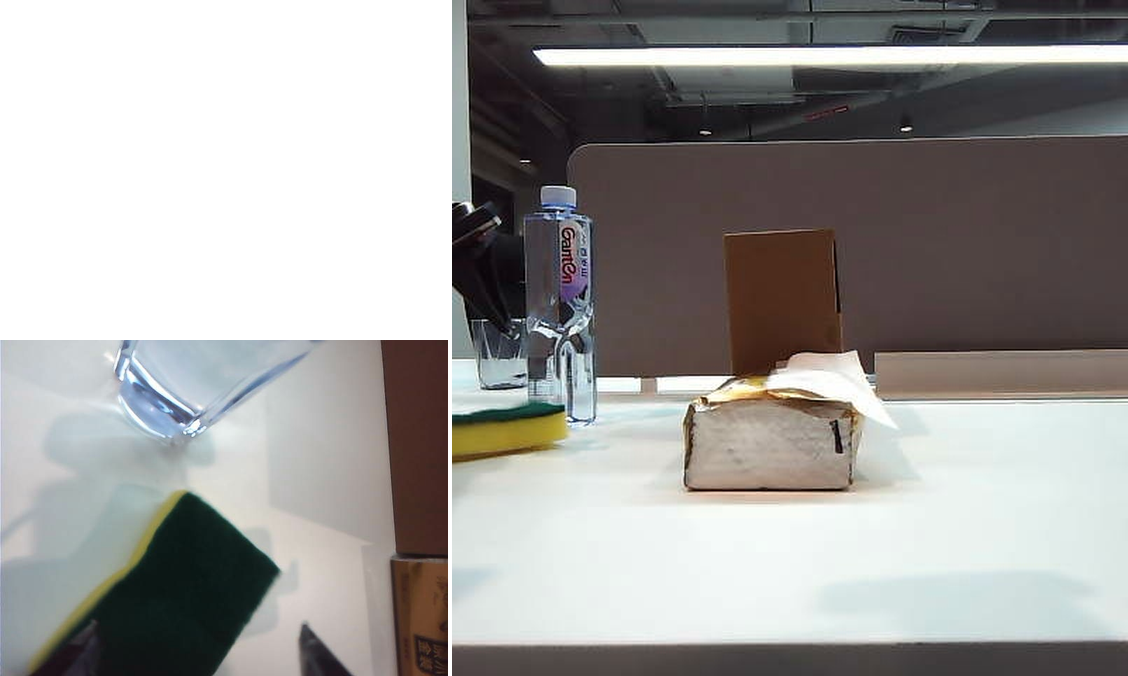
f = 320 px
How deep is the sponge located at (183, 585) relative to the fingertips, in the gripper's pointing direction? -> 7 centimetres more.
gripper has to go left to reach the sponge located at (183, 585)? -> Yes
